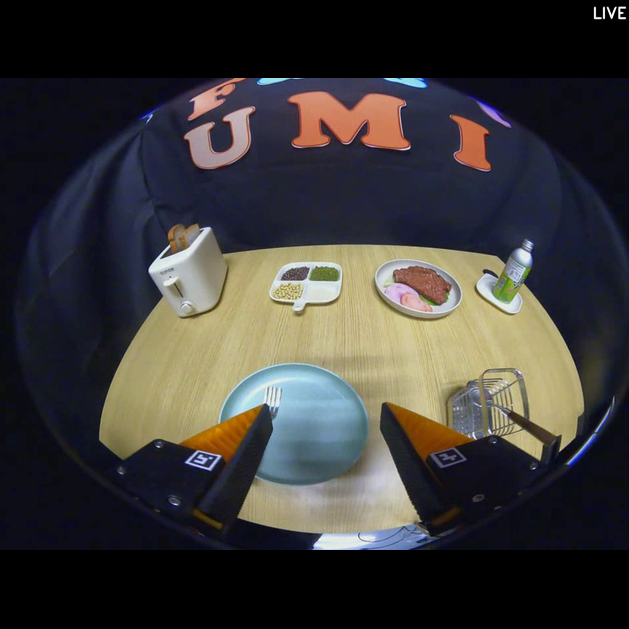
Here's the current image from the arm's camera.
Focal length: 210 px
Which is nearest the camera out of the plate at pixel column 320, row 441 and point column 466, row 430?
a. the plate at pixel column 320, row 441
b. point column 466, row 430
b

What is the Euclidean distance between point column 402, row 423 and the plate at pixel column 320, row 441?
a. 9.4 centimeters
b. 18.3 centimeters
b

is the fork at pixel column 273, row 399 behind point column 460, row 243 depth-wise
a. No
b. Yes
a

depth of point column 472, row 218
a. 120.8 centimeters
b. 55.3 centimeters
b

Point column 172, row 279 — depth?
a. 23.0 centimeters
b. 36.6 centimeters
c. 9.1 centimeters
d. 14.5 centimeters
b

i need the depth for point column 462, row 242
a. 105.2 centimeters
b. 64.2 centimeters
b

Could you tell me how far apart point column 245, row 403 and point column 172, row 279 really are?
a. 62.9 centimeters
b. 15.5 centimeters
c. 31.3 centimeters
c

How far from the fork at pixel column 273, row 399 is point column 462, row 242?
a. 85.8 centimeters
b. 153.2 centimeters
a

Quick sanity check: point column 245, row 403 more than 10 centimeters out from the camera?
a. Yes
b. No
a

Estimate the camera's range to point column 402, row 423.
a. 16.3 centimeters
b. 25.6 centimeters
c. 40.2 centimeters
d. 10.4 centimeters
d

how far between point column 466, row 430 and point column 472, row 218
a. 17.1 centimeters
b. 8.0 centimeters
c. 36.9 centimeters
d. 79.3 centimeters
d

